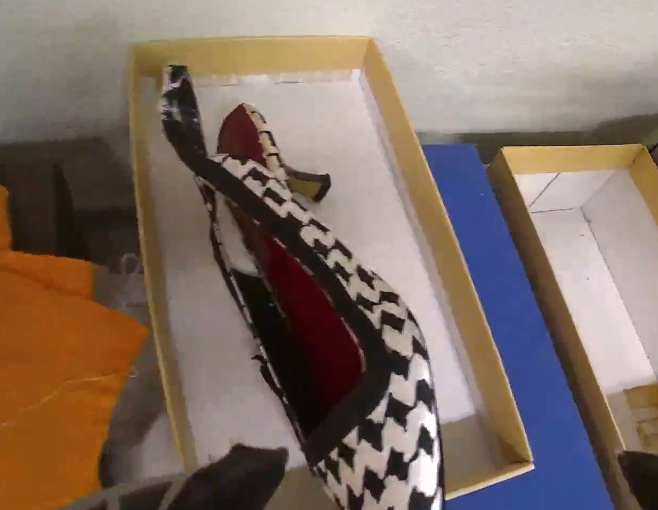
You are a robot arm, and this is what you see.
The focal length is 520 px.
Estimate the depth separation of point (621, 123) relative to point (592, 420). Use mm.
Answer: About 210 millimetres further away.
Tell me if point (53, 148) is nearer to the camera than 800 millimetres.
Answer: Yes
For this image, determine the depth of point (103, 250). Use mm.
Answer: About 375 millimetres from the camera.
Estimate the distance between the camera and point (213, 79). Use mm.
Answer: Its depth is about 332 millimetres.
depth from camera for point (208, 283)
Use mm.
Answer: Roughly 275 millimetres.
So how far away from us is point (77, 254) in this picture (mm)?
Answer: Depth: 322 millimetres.
Based on this photo, what's the distance between point (53, 148) and point (213, 79) (mm)?
Answer: 131 millimetres or so.
